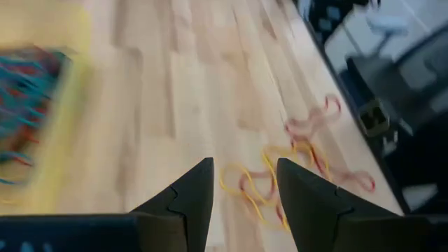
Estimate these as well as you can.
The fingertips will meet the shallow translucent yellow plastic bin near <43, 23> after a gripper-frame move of 0.269 m left, 0.087 m up and 0.250 m forward.
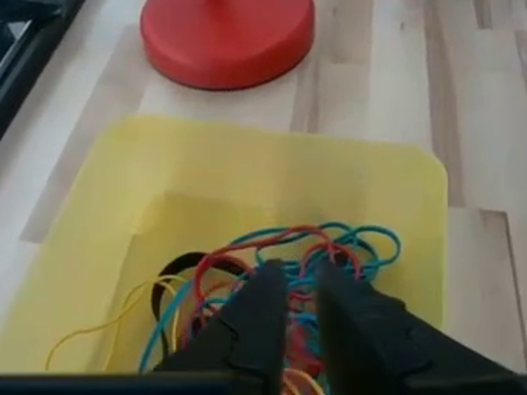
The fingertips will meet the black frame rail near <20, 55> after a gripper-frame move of 0.211 m left, 0.039 m up and 0.303 m forward.
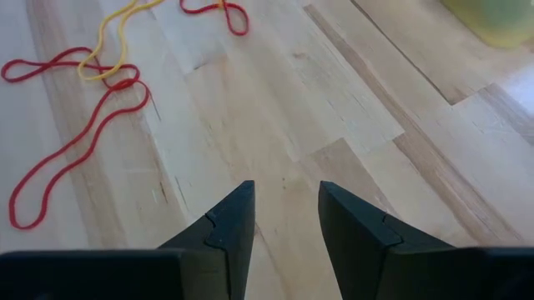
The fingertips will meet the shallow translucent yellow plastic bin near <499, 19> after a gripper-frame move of 0.194 m right, 0.079 m up and 0.167 m forward.
